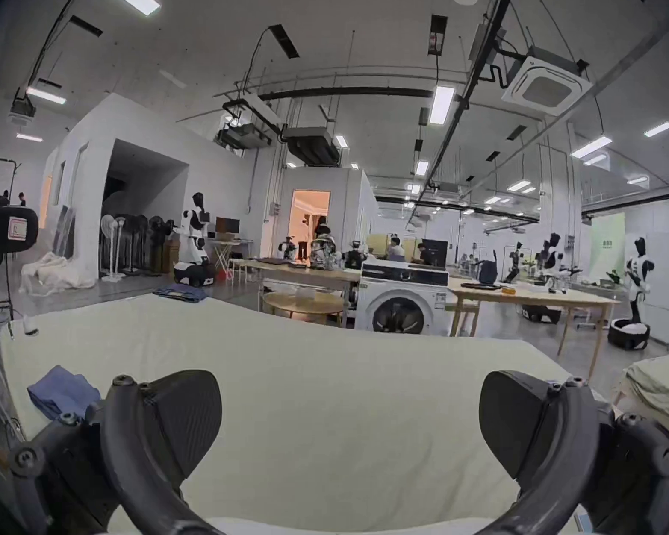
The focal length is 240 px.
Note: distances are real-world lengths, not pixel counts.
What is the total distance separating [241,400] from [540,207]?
7.787m

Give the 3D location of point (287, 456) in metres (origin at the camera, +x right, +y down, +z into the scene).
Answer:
(-0.094, 0.357, 0.365)

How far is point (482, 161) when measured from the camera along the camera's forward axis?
7.464m

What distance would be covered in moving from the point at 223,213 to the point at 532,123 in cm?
921.0

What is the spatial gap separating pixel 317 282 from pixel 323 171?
18.330 ft

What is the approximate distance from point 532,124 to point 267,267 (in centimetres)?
826.3

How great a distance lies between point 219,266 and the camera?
185.95 inches

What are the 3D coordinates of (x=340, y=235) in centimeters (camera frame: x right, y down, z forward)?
(17.2, -87.8, 657.2)

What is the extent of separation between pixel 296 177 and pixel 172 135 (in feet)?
12.112

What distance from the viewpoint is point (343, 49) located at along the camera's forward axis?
3.939 metres

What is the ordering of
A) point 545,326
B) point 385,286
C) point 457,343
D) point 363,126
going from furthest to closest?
point 363,126 → point 545,326 → point 385,286 → point 457,343

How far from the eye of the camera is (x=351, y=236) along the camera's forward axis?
6.504 metres

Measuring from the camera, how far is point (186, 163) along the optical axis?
435.0 centimetres

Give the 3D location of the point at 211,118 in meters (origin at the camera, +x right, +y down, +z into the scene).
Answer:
(-4.046, -4.703, 6.217)

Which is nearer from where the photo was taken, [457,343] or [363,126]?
[457,343]

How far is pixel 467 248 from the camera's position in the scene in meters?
7.623

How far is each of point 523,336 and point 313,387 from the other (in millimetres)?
3414

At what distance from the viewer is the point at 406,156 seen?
8.197 m

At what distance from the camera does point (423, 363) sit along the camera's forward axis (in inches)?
31.20

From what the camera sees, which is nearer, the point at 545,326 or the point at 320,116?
the point at 545,326

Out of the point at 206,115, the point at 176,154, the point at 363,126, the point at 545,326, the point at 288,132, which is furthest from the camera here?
the point at 363,126

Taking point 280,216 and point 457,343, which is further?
point 280,216

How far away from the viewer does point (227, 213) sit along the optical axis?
5789mm
